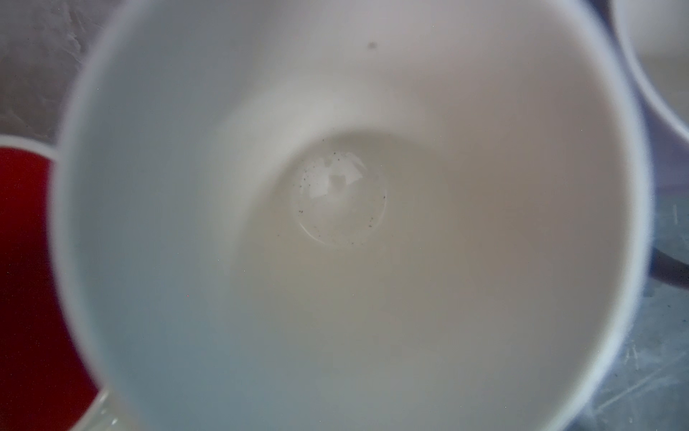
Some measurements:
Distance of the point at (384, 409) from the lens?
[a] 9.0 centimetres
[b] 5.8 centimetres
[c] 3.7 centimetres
[a]
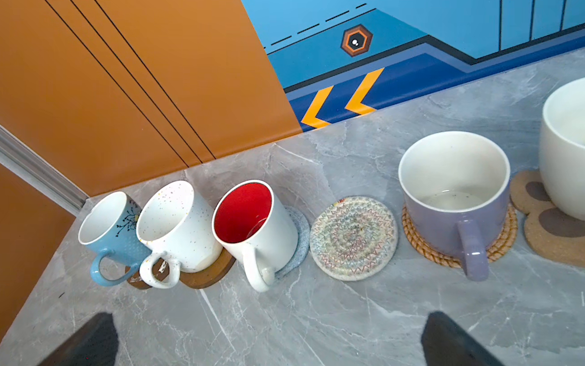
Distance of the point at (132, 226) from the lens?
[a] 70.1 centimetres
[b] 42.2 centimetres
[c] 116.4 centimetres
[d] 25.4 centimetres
[b]
